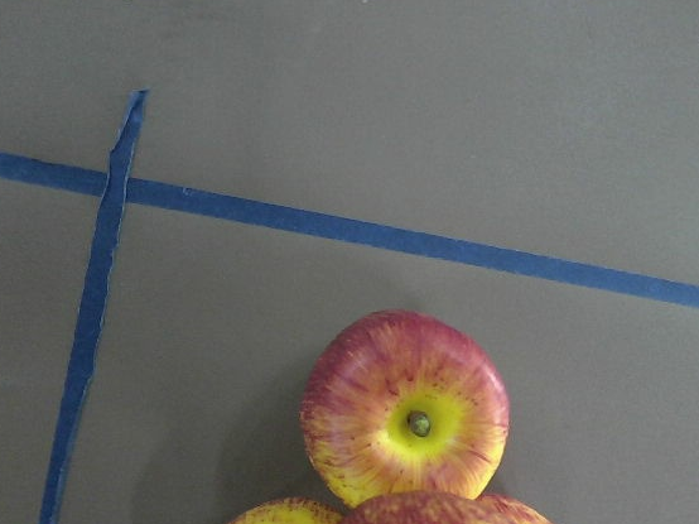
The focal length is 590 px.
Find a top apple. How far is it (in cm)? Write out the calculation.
Pixel: (405, 403)
Edge pixels: (301, 413), (507, 398)
Size in pixels = sqrt((507 - 301)**2 + (413 - 398)**2) = 207 px
True size ~ 6.9 cm
Depth = focal length * true size / size in pixels = 590 * 6.9 / 207 = 19.7 cm
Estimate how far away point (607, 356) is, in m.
0.253
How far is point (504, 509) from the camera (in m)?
0.213
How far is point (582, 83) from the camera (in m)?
0.255
